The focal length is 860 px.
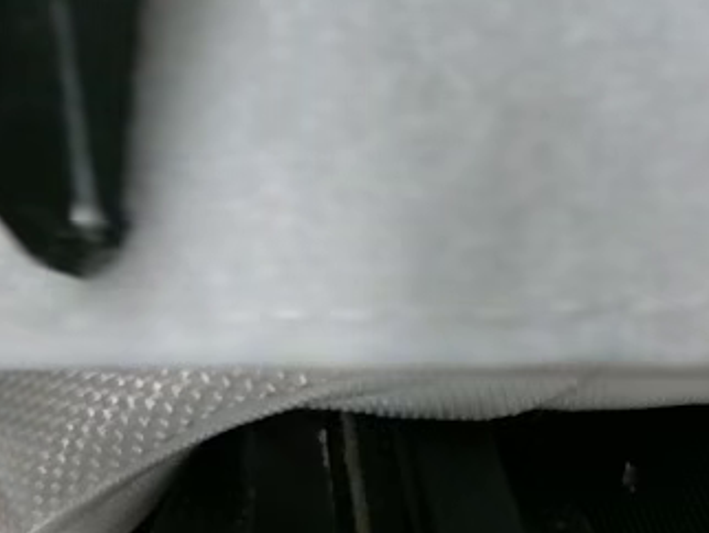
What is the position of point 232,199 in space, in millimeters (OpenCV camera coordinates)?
(-8, -5, 58)

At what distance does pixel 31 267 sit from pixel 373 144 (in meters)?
0.03

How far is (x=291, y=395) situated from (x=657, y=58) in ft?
0.11

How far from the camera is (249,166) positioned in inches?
2.28

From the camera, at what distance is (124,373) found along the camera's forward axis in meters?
0.07

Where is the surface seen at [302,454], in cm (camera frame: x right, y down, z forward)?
(-0.4, 1.4, 6.3)

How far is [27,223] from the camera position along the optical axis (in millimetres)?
54

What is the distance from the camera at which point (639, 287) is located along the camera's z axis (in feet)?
0.19

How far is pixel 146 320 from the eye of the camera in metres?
0.06

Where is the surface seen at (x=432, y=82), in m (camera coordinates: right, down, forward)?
(0.005, -0.012, 0.057)

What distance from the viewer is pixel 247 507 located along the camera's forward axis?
0.06m

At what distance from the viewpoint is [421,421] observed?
6.6cm

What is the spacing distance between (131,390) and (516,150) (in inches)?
1.32

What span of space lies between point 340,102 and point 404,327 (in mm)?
15

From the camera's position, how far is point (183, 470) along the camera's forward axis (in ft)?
0.22

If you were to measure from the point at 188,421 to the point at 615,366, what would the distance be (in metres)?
0.03

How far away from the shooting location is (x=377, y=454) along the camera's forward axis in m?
0.06
